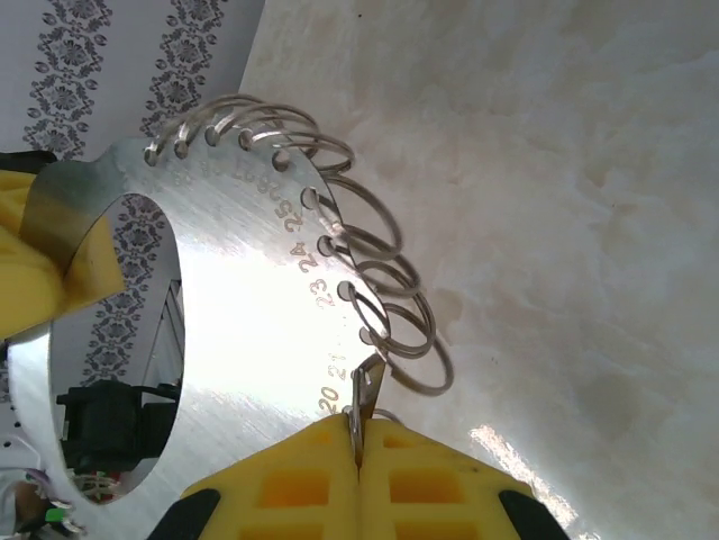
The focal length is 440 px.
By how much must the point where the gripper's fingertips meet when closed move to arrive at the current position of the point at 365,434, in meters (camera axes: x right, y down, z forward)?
(0.000, -0.006, -0.012)

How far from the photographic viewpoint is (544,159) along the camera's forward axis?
0.219 metres

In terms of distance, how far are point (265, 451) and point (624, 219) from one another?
17.5 centimetres

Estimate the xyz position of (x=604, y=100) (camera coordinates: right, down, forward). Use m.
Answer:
(0.111, -0.079, 0.198)

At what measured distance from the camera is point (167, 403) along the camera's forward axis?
52.0 cm

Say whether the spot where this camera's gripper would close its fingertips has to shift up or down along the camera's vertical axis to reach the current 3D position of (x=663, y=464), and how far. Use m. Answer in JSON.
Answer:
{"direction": "down", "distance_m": 0.034}

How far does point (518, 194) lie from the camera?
0.228m

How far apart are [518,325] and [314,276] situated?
0.466 ft

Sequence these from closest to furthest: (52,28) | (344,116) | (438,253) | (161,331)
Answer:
(438,253) < (344,116) < (52,28) < (161,331)

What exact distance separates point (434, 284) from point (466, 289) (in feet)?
0.083

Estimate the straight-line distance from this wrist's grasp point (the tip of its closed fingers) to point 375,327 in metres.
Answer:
0.025

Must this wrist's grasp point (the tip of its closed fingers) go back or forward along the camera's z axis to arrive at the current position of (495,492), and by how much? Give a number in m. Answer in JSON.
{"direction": "back", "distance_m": 0.031}

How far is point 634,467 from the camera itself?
6.59 inches

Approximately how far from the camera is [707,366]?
0.154 meters

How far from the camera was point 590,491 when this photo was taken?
0.585 ft

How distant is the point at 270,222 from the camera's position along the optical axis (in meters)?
0.113

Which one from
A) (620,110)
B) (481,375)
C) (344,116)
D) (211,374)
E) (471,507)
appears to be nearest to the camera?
(471,507)

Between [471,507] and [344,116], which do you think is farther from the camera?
[344,116]

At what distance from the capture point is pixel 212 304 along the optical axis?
0.409 feet

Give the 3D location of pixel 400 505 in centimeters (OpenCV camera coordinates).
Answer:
(0.6, 3.2, 6.1)

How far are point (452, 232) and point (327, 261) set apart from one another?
0.167 m

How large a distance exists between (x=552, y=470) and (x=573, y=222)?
0.365 feet

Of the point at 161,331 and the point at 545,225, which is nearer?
the point at 545,225

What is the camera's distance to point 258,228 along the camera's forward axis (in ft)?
0.378

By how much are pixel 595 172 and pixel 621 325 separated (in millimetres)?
69

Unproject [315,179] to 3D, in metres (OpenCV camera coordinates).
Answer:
(-0.011, -0.023, 0.107)

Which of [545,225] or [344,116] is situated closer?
[545,225]
